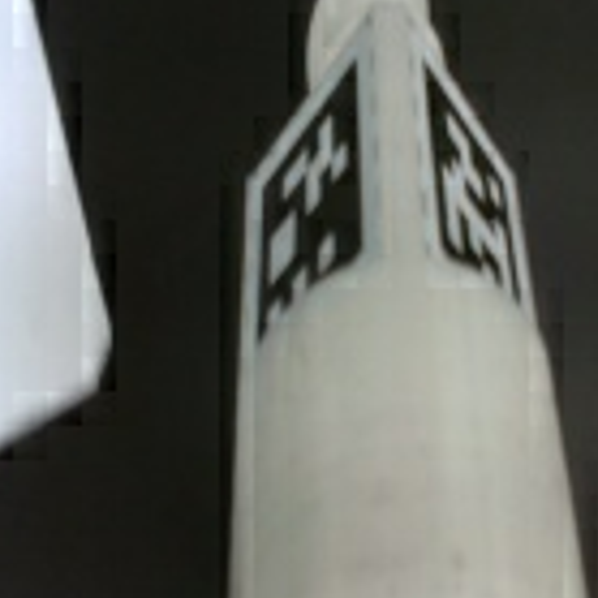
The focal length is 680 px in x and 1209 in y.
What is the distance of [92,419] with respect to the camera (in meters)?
0.17

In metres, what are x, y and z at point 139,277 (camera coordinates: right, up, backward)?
(-0.040, 0.003, -0.178)

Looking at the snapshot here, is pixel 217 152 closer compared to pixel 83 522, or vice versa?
pixel 83 522

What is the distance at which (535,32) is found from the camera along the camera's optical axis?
0.675 ft

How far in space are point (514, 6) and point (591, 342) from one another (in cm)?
6.4

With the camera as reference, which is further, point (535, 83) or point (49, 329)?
point (535, 83)

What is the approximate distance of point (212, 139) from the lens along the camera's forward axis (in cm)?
19.0

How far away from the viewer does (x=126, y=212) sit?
182 mm

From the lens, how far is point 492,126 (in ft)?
0.65

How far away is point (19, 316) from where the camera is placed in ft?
0.57

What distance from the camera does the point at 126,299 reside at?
17.7 cm

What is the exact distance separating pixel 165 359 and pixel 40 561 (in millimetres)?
38

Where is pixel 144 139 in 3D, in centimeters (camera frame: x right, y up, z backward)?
(-4.1, 2.4, -18.7)

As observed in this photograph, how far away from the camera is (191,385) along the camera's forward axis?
0.17 metres

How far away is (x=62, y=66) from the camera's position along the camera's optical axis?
0.627 feet

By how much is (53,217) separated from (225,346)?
0.05 meters

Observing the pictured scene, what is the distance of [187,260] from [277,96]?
1.48 inches

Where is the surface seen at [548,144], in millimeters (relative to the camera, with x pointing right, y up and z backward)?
(74, 26, -196)

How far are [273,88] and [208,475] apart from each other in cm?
6.5

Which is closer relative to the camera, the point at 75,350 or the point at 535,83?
the point at 75,350

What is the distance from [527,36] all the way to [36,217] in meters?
0.14
